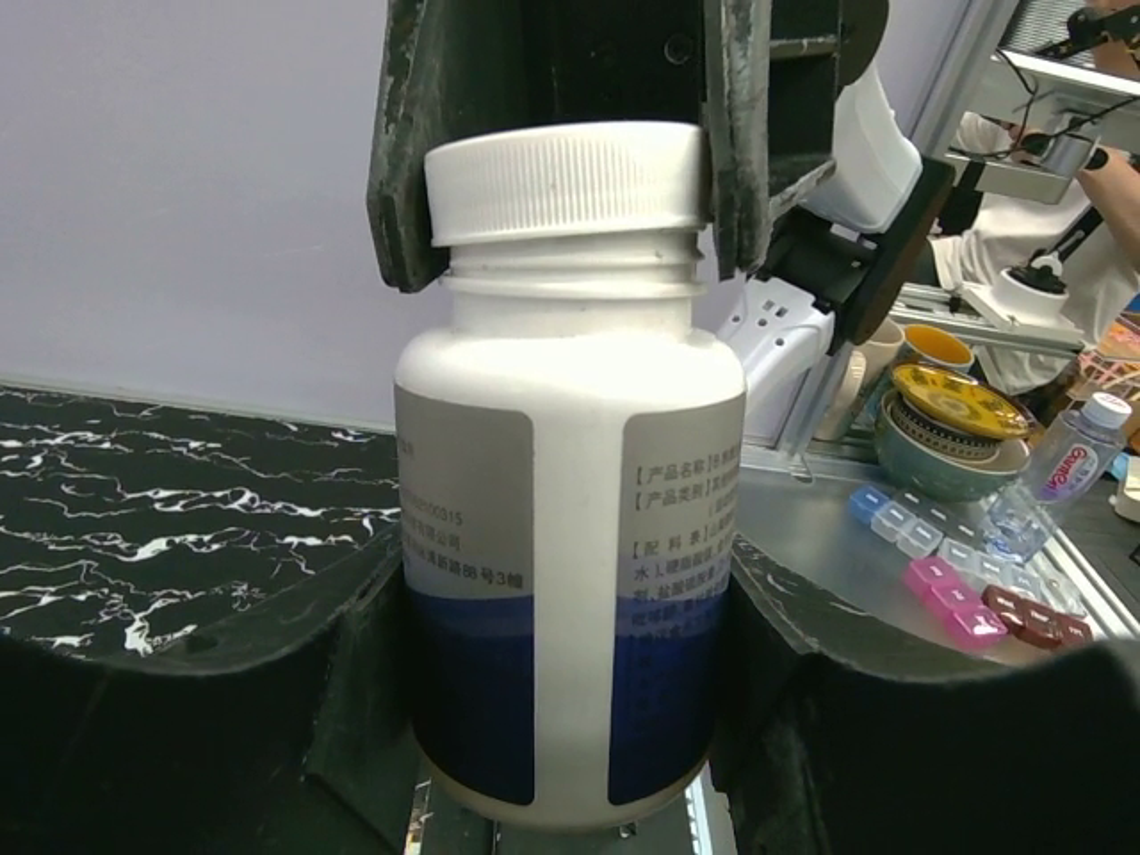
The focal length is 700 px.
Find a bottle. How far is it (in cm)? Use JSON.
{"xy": [572, 417], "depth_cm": 8.0}
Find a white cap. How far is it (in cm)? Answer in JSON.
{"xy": [608, 177], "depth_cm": 7.8}
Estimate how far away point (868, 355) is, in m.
0.726
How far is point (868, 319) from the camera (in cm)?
47.1
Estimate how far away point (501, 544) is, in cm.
8.5
